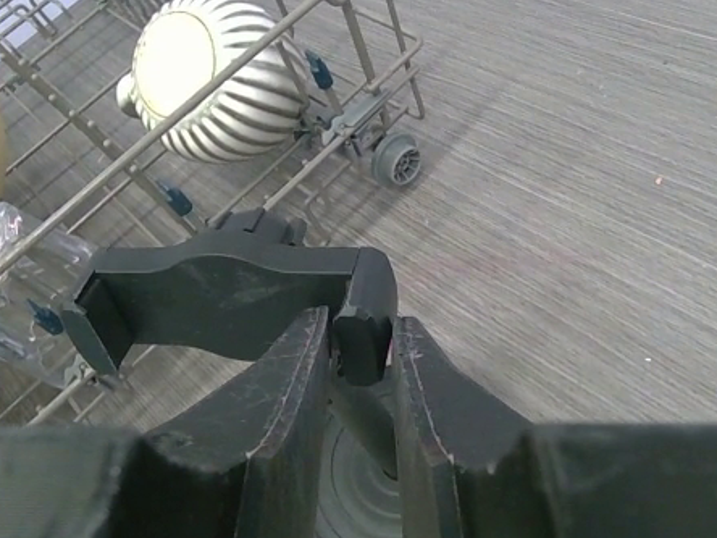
Report the depth value at the point at [162, 254].
about 15.1 cm
What's the depth of the point at [512, 244] in this frame?
about 38.0 cm
Which of the point at [388, 228] or the point at [236, 419] is the shorter distance from the camera?
the point at [236, 419]
How much distance separates the camera from the point at [113, 390]?
about 39.8 cm
How far apart are the point at [113, 390] and the point at [388, 228] in real space, point to point?
about 20.1 cm
